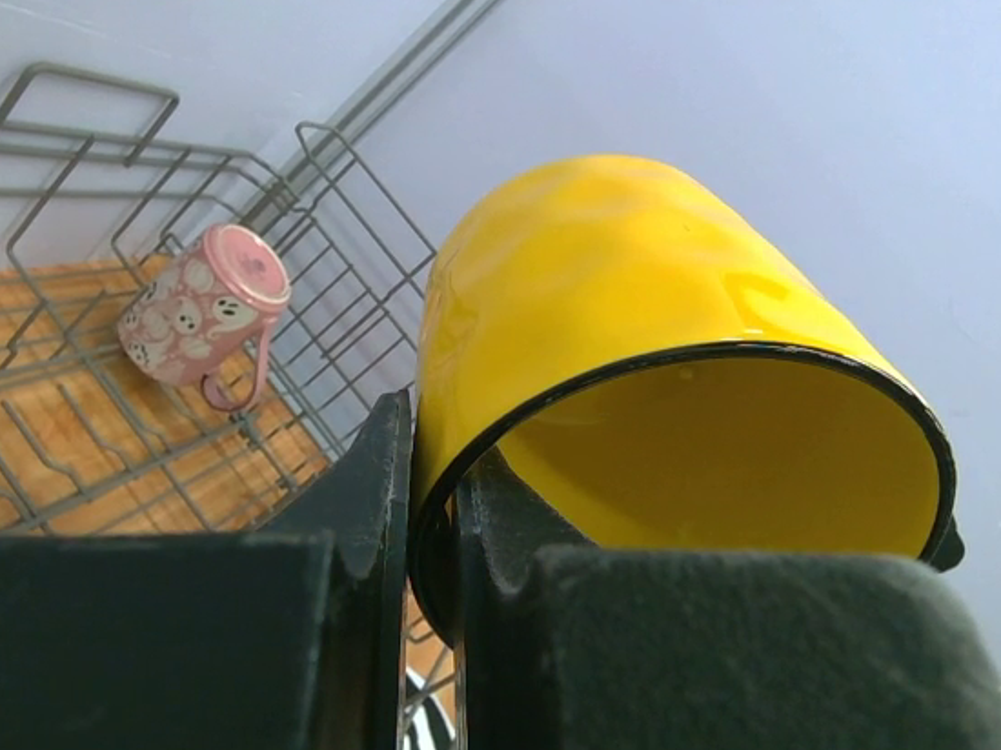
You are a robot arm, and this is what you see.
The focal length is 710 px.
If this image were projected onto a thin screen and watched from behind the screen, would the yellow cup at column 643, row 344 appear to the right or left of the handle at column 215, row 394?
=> left
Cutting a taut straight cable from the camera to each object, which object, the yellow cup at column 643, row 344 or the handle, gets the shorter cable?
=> the yellow cup
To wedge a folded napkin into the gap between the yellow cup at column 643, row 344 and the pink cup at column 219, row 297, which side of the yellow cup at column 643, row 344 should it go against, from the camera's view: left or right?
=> left
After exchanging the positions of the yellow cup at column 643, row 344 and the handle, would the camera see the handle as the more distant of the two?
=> no
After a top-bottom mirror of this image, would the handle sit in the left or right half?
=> left
